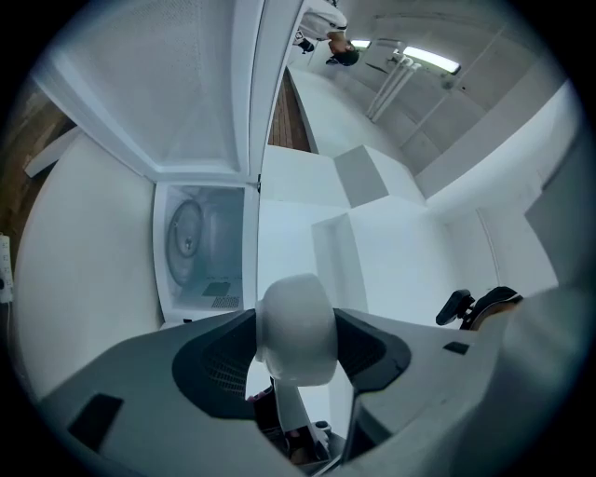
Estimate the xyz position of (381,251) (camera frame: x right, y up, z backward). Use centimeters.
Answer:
(43.8, -6.5, -66.6)

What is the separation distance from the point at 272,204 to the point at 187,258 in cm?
36.2

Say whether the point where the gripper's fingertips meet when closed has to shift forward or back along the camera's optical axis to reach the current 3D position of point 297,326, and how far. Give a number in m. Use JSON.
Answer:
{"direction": "back", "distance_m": 0.025}

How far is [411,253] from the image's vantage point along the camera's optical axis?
2.463ft

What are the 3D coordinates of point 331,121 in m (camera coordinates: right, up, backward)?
(0.347, 1.200, -1.173)

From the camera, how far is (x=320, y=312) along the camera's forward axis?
0.092 m

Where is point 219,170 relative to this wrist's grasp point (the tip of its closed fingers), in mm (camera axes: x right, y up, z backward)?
(-141, 169, -99)

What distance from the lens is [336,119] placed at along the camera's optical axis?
124.7cm

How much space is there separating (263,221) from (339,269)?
1.535 feet

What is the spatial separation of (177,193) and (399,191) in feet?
2.995

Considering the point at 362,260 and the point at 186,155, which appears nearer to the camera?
the point at 186,155

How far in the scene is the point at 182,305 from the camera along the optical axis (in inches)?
10.04

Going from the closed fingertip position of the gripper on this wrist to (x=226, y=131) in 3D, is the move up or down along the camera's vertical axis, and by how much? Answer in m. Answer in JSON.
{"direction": "up", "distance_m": 0.177}

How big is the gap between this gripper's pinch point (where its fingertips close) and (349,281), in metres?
0.629

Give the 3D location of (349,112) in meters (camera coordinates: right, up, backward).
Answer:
(0.755, 1.822, -1.546)

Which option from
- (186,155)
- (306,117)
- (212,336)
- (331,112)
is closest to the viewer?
(212,336)

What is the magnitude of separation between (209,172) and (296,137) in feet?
3.835

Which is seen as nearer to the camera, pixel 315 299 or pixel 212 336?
pixel 212 336

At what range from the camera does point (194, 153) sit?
0.159 metres

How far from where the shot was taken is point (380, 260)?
642 millimetres

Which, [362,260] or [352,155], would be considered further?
[352,155]

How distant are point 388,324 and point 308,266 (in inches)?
24.55

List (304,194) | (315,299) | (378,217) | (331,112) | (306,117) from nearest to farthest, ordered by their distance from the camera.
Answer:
1. (315,299)
2. (304,194)
3. (378,217)
4. (306,117)
5. (331,112)

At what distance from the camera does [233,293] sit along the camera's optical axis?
36.4 centimetres

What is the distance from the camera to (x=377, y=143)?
1351mm

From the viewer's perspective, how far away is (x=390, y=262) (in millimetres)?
663

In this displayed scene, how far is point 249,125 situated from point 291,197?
453 millimetres
